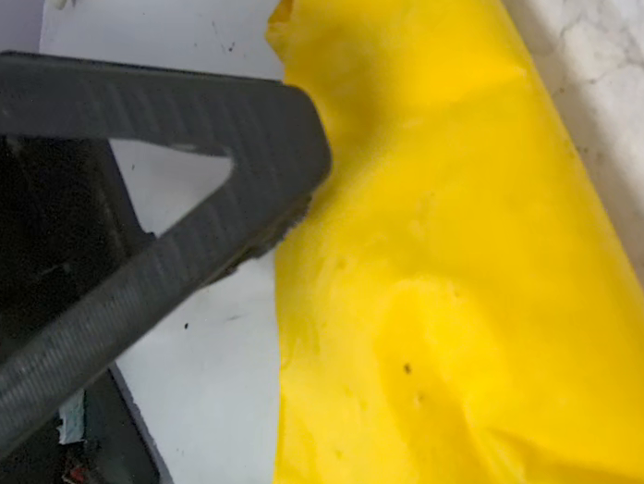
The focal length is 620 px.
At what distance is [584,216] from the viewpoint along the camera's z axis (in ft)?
0.282

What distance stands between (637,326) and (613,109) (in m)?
0.032

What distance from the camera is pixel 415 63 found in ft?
0.363

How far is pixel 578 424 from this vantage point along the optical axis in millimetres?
79

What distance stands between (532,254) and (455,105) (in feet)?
0.098

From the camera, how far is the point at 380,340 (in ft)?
0.359

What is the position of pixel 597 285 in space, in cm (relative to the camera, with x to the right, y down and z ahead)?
(3.8, 0.6, 8.2)

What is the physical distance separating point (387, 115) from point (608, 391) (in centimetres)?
6.1

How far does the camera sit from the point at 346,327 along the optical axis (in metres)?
0.119

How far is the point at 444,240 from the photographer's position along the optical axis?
0.325 feet

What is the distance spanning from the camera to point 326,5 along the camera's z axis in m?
0.128

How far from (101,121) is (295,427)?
2.83 inches

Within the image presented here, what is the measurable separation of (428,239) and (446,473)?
0.035 m

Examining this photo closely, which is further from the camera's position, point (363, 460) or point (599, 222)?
point (363, 460)

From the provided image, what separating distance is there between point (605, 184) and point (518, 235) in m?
0.017

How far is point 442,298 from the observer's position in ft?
0.317

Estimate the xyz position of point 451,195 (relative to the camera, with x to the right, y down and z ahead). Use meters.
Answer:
(0.021, -0.007, 0.100)

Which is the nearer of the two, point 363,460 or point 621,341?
point 621,341

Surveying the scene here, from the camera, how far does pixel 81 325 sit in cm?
10.9

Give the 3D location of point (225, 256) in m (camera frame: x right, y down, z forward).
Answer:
(-0.014, 0.002, 0.111)
